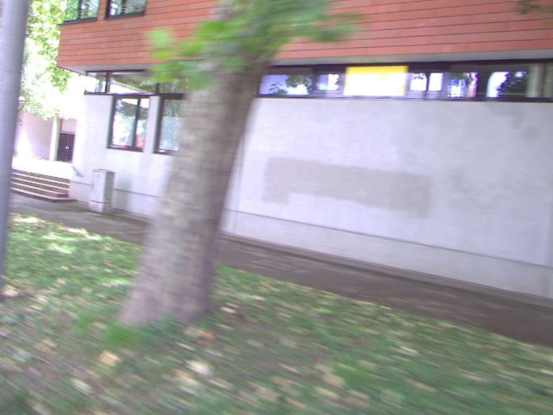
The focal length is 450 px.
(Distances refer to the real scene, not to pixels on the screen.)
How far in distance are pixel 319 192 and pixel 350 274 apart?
237 cm

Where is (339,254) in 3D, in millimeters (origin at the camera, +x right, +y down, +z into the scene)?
(1330, 944, 9513)

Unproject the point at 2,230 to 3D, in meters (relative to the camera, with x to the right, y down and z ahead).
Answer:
(-2.32, 0.19, 3.83)

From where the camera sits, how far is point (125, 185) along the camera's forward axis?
13.0 metres

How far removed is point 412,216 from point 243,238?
3.89 m

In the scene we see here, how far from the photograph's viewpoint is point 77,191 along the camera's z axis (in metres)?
14.1

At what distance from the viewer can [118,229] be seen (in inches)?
395

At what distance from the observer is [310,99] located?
998 cm

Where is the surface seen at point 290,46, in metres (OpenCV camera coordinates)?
(0.07, -0.72, 2.07)

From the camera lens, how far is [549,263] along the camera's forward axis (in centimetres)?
758

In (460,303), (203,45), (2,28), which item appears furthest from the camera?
(460,303)

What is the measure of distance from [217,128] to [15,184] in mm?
2020

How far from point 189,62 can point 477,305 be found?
230 inches

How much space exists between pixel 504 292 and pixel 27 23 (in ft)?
25.5

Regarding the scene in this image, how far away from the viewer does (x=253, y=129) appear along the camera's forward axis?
138 inches

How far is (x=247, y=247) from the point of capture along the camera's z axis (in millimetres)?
9710

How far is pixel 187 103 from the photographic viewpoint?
3.31m

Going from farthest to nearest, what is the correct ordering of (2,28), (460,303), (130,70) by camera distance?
(130,70) > (460,303) > (2,28)

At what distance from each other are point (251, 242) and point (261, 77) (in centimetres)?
710

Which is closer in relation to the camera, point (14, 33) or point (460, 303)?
point (14, 33)

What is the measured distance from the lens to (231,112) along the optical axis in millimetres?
3275

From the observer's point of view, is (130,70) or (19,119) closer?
(19,119)

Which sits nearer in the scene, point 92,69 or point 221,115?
point 221,115
